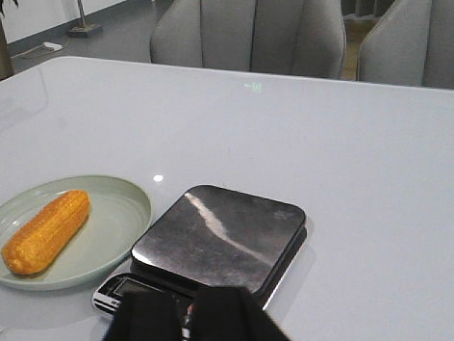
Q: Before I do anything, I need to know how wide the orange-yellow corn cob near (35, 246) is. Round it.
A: 4 centimeters
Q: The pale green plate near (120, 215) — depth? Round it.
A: 56 centimeters
